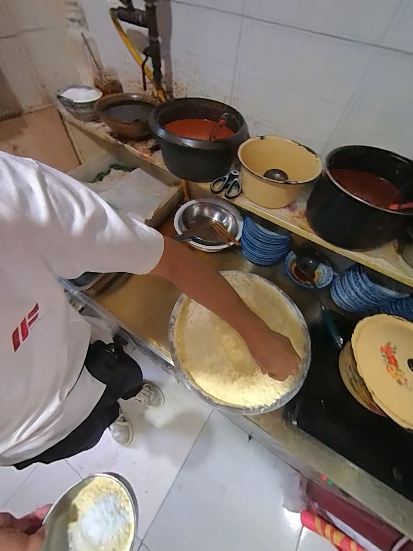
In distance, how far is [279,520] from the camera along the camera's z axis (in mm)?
1026

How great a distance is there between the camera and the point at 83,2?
0.662 meters

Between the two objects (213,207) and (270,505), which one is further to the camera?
(270,505)

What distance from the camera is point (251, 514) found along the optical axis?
1.033 meters

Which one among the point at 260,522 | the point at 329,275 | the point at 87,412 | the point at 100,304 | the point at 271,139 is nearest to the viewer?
the point at 87,412

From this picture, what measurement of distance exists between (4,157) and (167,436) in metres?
1.375

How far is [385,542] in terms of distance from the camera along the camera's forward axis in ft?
2.184

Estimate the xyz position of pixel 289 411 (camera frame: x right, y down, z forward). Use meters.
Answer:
(0.220, 0.364, 0.557)

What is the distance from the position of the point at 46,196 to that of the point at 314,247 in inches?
31.60

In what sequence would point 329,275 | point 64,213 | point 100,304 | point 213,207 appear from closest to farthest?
point 64,213 < point 100,304 < point 329,275 < point 213,207

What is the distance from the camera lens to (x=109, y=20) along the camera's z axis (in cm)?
64.3

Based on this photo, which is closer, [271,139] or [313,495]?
[271,139]

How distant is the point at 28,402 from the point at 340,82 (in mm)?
887

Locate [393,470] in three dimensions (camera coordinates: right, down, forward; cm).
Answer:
(41.8, 43.4, 46.5)

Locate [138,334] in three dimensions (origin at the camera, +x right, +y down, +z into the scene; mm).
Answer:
(-206, 178, 630)

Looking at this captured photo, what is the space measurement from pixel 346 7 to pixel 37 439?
1.004 m

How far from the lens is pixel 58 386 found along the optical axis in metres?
0.366

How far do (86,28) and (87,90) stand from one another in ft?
0.624

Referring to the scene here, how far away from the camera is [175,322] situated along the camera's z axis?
1.835 feet

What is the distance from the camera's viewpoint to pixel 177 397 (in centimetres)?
127.6

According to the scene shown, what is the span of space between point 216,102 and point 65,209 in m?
0.630

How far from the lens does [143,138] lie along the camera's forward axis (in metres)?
0.699
